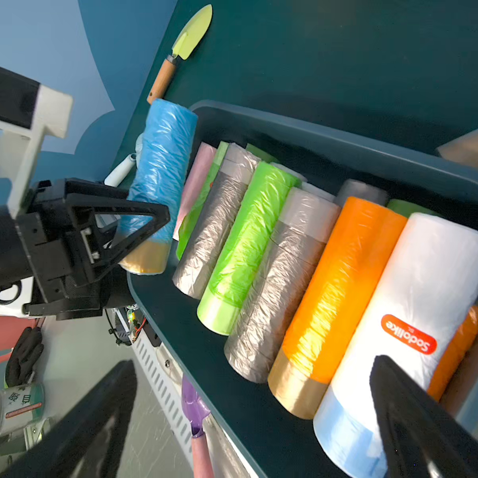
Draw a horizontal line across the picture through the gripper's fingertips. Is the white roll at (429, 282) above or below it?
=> The white roll at (429, 282) appears above the gripper's fingertips in the picture.
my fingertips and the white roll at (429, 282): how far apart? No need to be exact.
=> The gap is 11 cm.
